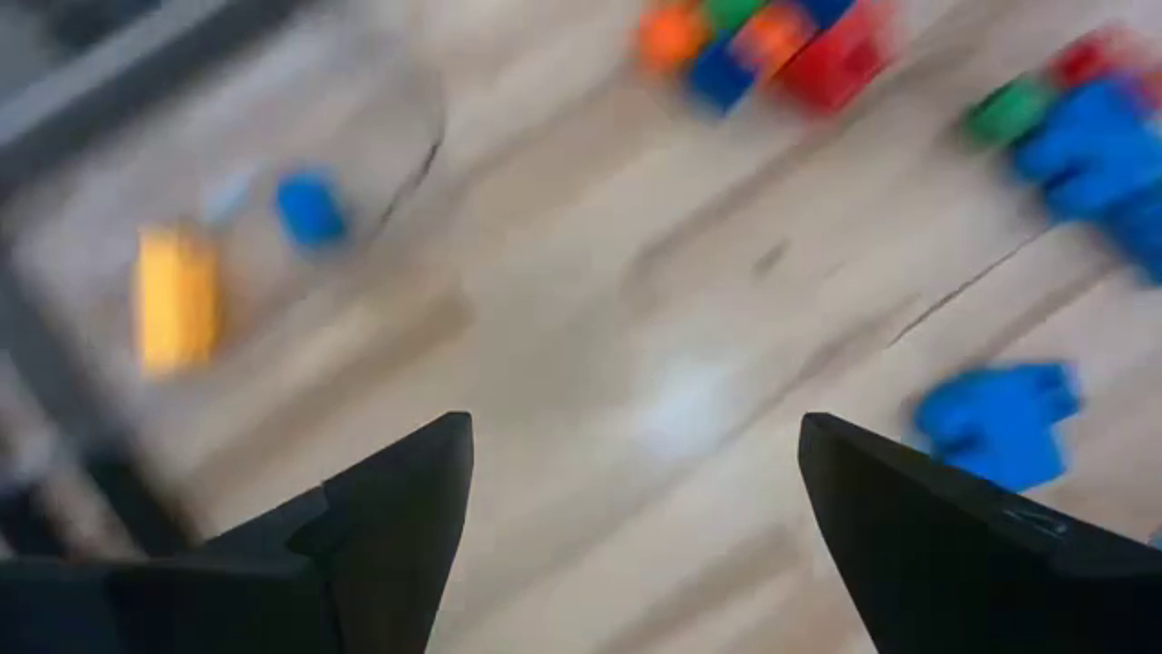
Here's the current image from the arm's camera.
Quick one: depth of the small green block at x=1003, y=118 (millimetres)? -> 328 millimetres.
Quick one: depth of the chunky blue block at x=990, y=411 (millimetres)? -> 321 millimetres.
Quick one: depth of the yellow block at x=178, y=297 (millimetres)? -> 306 millimetres.
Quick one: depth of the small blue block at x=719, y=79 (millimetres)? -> 331 millimetres.
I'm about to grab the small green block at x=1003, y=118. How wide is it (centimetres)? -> 2.9 centimetres.
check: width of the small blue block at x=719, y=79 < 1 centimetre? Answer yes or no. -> No.
